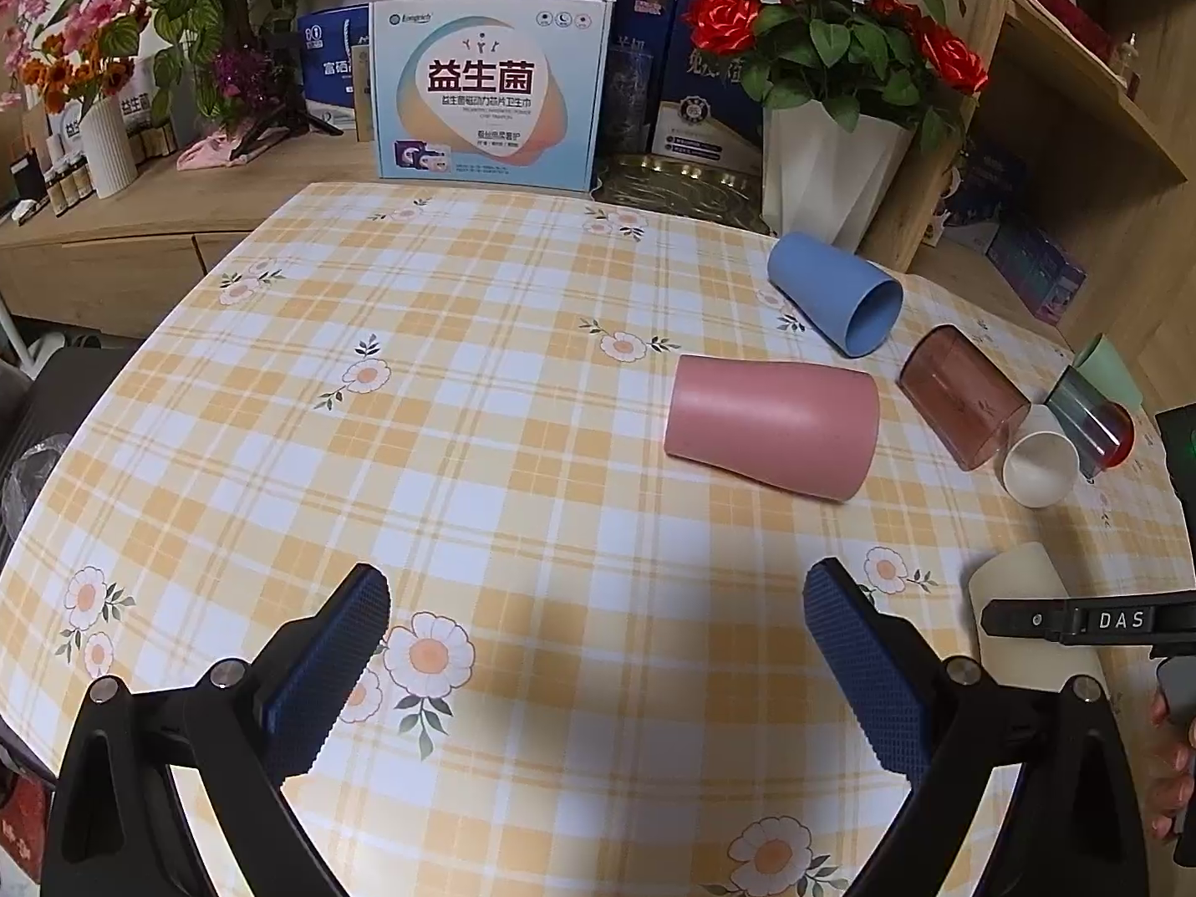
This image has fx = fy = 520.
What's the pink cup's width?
64 mm
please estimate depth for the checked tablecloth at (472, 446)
275 mm
